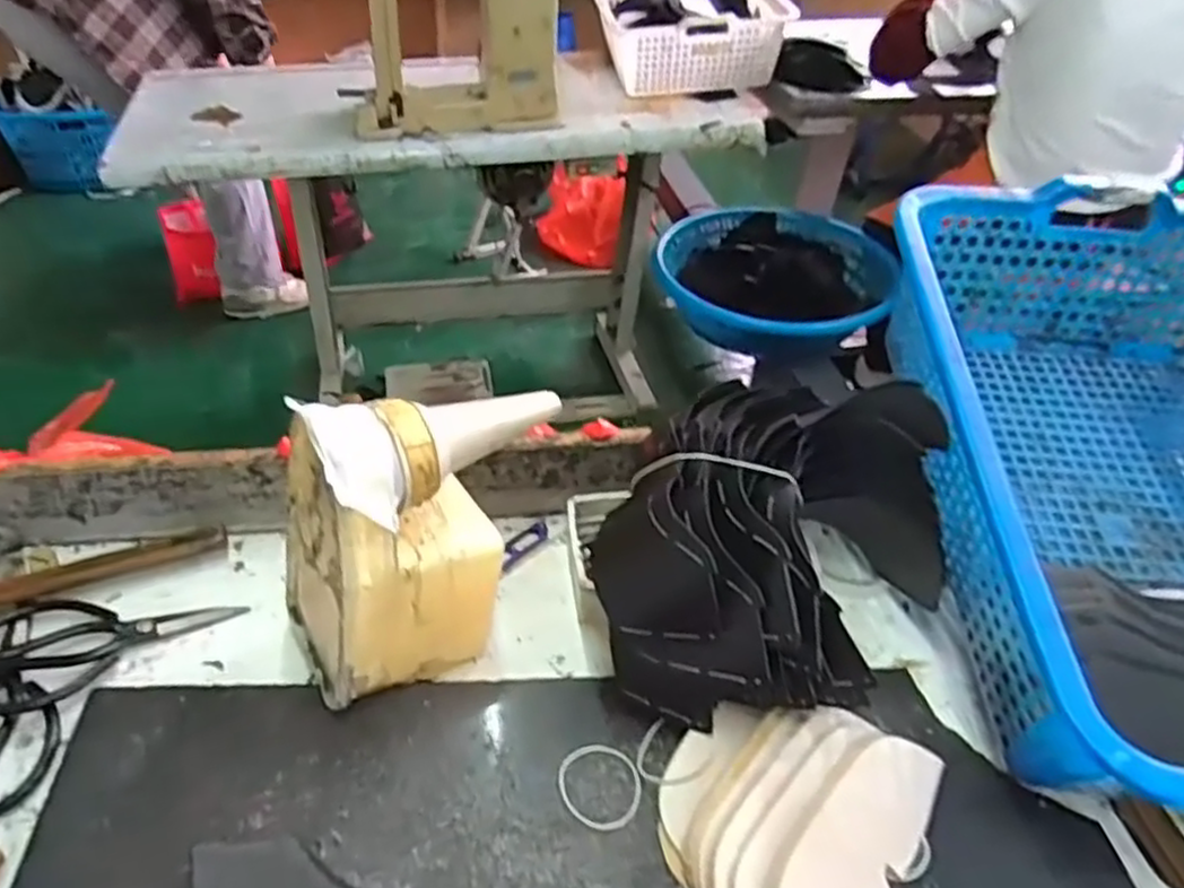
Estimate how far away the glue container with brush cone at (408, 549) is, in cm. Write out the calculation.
Endpoints: (348, 403), (348, 706)
Real size ≈ 21.1 cm
Size in the image = 706 - 403 = 303 px
Focal length ≈ 790 px
Distance = focal length * real size / size in the image = 790 * 21.1 / 303 = 55.0 cm
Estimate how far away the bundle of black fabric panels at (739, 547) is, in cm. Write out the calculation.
Endpoints: (586, 558), (944, 558)
Real size ≈ 25.5 cm
Size in the image = 944 - 586 = 358 px
Distance = focal length * real size / size in the image = 790 * 25.5 / 358 = 56.3 cm
